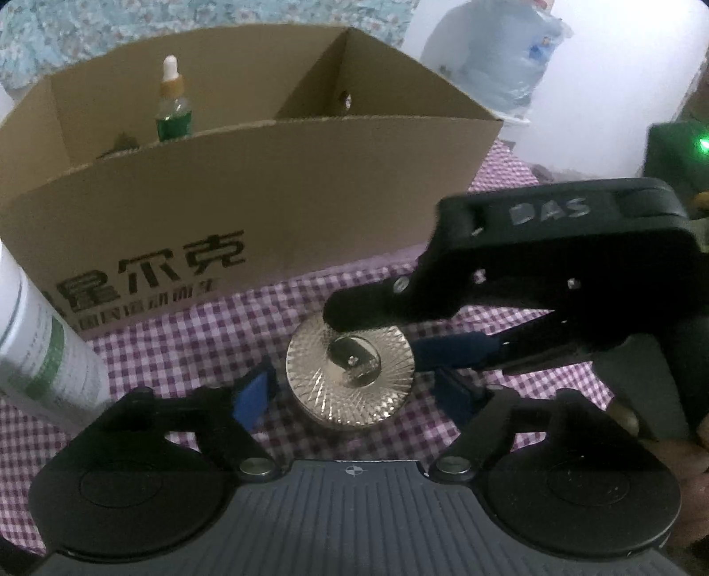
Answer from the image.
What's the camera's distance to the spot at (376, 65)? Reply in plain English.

I'd estimate 23.8cm.

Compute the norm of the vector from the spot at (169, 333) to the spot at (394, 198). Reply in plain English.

Looks like 14.8cm.

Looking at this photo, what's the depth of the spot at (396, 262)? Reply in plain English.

22.4cm from the camera.

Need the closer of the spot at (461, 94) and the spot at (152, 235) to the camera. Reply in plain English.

The spot at (152, 235) is closer.

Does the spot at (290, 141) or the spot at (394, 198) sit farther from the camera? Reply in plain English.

The more distant is the spot at (394, 198).

